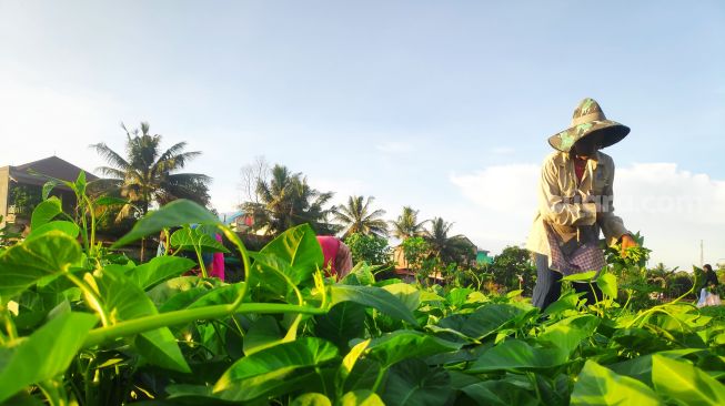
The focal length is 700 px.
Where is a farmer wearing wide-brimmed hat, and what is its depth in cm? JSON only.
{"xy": [575, 204], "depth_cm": 353.3}
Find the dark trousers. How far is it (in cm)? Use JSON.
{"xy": [554, 285], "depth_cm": 359.7}
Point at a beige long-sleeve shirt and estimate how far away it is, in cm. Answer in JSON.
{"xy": [575, 203], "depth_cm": 358.2}
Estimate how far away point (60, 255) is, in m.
1.198
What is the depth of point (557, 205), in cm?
355.8
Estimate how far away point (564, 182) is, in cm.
365.8
